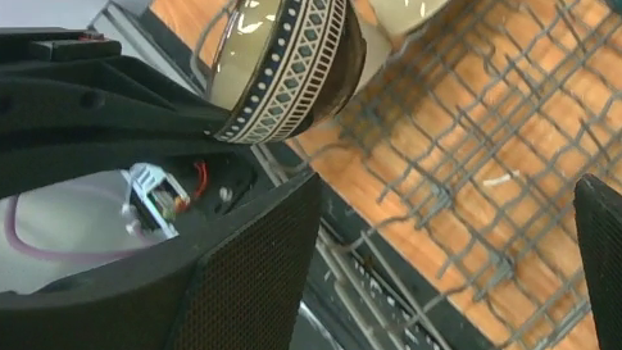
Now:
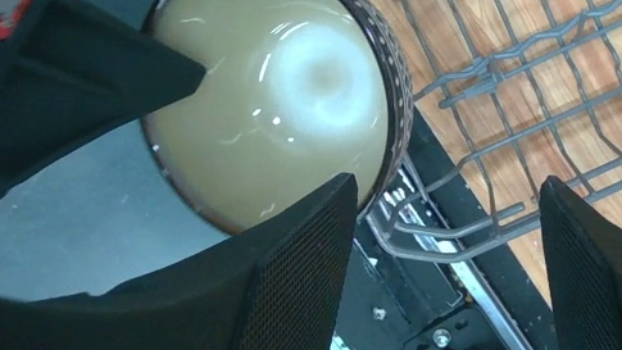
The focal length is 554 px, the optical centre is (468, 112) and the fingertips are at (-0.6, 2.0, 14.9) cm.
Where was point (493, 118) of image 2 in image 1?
[522, 299]
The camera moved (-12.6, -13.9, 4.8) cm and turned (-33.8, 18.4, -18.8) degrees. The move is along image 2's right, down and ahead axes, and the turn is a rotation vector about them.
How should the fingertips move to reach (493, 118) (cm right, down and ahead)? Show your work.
Same point in image 1: (522, 299)
Lens distortion: small
Without the rotation = (522, 299) rotated by (33.8, -18.4, 18.8) degrees = (331, -58)
Parallax in y = -58 - 118 = -176 px
Pixels from centre = -58 - 112 = -170 px
Depth = (focal length * move down - pixels from centre * move ahead) / parallax = (554 * (-13.9) - (-170) * 4.8) / (-176) = (-7700.6 - (-816)) / (-176) = -6884.6 / (-176) = 39.1 cm
Right of the camera = (x - centre x) * depth / focal length = (493 - 468) * 39.1 / 554 = 1.8 cm
Down from the camera = (y - centre y) * depth / focal length = (118 - 112) * 39.1 / 554 = 0.4 cm
From the fingertips = (right, down, depth) - fingertips = (1.8, 0.4, 39.1) - (-0.6, 2.0, 14.9) = (2.4, -1.6, 24.2) cm
Between the fingers? no
